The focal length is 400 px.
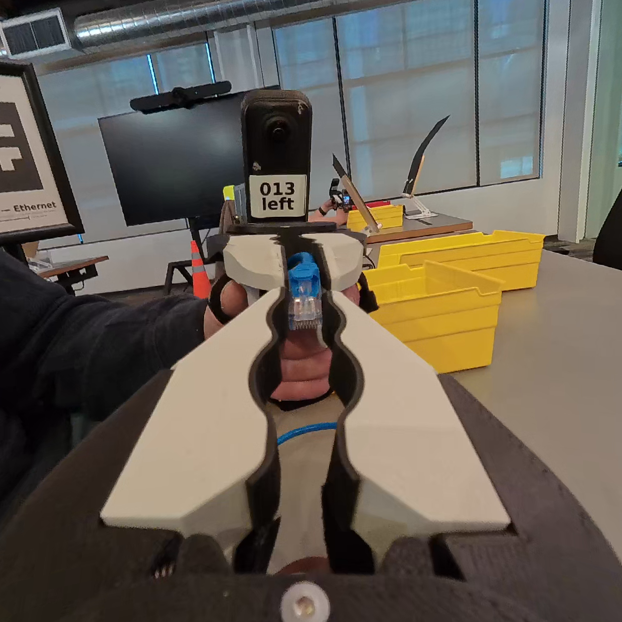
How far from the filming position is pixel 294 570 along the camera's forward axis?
0.795 ft

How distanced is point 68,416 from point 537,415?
0.479 metres

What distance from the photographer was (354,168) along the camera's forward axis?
5.083m

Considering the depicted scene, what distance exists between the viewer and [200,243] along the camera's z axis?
3.850m

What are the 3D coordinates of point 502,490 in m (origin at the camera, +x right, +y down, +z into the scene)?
(0.032, 0.031, 0.068)

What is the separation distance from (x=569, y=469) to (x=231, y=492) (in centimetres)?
32.9

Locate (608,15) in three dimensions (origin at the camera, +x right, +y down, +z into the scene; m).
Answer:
(2.947, -2.911, 4.250)

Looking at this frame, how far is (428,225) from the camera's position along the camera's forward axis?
196.2 centimetres

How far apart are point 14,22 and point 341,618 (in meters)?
5.650

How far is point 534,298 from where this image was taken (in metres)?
0.740

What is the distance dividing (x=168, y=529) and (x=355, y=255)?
0.149 meters

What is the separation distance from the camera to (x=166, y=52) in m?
4.810

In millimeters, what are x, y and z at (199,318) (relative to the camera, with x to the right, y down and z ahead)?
(-91, 8, 325)

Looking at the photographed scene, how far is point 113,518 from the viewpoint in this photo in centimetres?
6.1

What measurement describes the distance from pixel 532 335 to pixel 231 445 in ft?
1.928

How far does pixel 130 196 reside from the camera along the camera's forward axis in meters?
3.906

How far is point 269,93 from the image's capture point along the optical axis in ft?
0.842

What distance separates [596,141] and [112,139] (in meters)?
4.977
